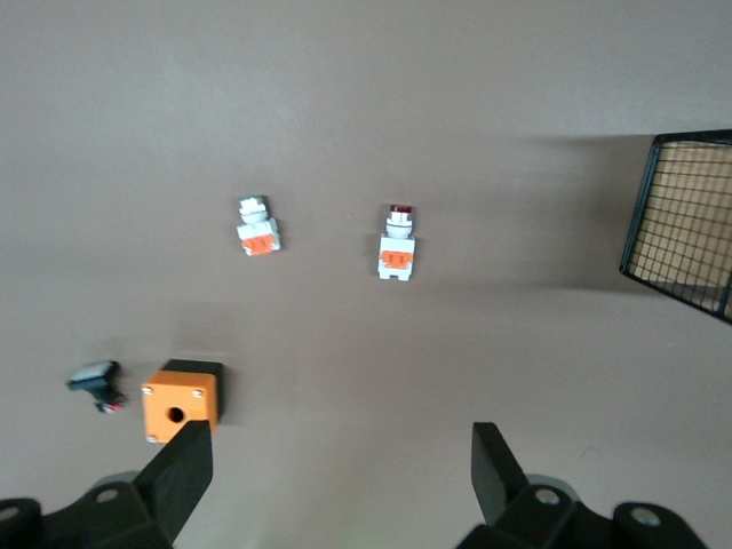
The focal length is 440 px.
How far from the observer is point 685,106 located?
47.0cm

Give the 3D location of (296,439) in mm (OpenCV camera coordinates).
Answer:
(-97, 214, 590)

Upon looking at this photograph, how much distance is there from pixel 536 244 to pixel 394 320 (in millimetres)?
190

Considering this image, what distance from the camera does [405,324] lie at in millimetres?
542

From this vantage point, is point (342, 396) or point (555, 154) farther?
point (342, 396)

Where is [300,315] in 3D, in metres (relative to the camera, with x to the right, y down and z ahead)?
(-0.084, 0.043, 0.540)

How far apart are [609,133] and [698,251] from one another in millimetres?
155

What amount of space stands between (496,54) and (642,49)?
150mm

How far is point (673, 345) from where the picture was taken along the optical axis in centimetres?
54.6

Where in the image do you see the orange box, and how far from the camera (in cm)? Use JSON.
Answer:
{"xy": [180, 400], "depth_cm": 50.4}

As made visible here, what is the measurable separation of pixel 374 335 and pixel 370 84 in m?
0.287

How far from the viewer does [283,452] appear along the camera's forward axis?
596 mm

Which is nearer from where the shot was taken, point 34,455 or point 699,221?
point 699,221

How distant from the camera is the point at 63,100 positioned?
0.472 metres

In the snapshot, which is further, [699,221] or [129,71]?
[129,71]

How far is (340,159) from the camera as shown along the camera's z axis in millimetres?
489

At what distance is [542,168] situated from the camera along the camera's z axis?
0.489 meters

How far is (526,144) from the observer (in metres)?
0.482
